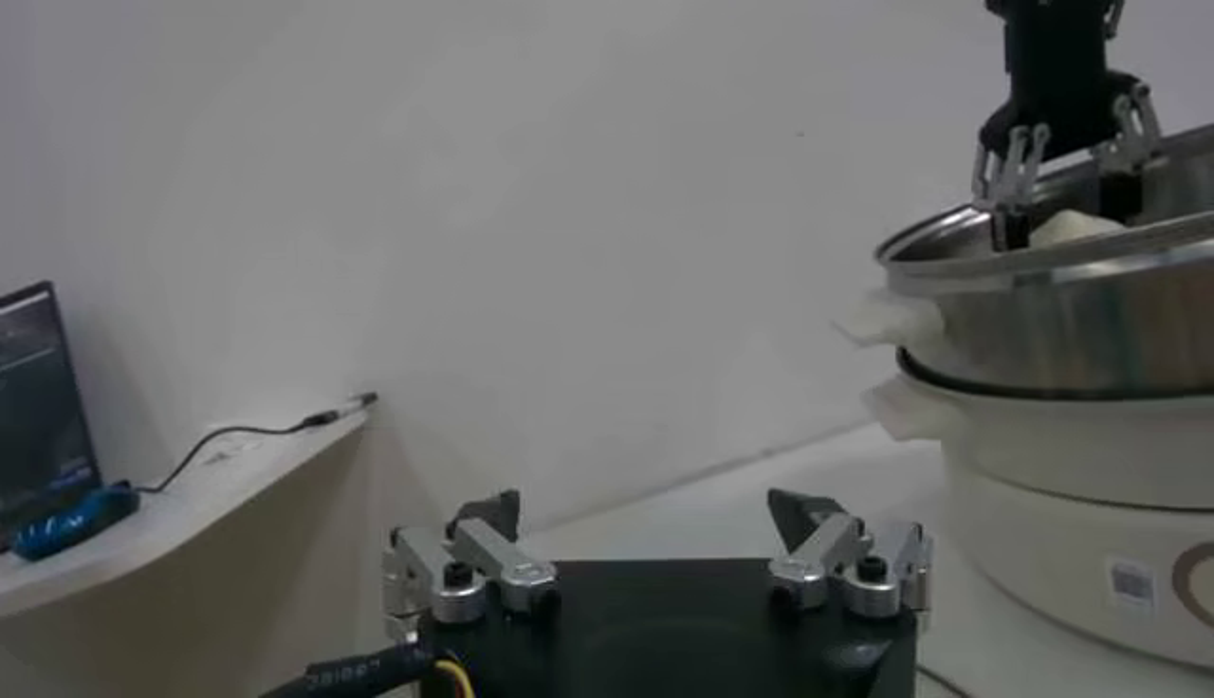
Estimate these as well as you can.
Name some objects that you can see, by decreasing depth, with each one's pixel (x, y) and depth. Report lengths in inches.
black monitor: [48, 461]; 26.5 in
blue computer mouse: [101, 509]; 19.4 in
metal steamer pot: [1127, 313]; 9.9 in

